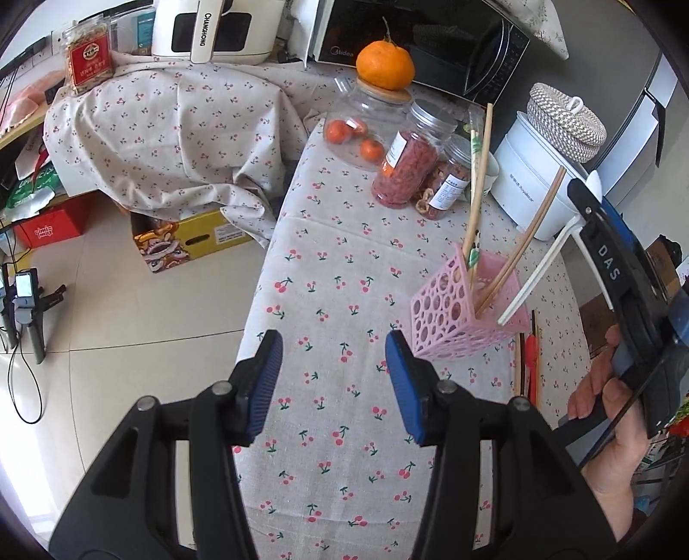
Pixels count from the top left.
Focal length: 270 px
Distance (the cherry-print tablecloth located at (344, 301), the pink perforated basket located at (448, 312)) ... 10.3 centimetres.
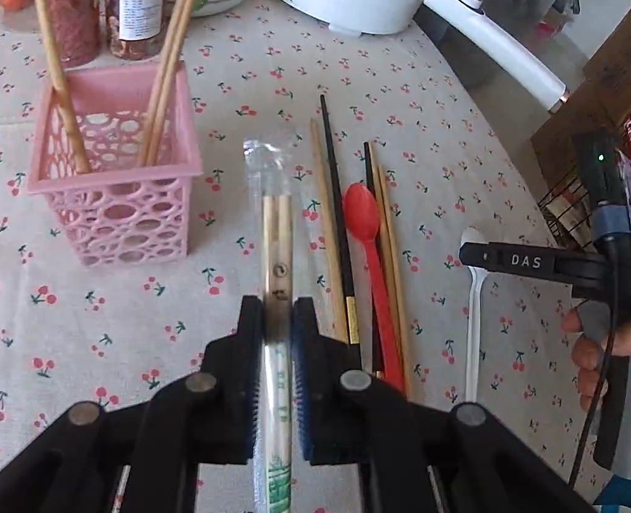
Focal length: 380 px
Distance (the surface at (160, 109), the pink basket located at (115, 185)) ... 5.3 centimetres.
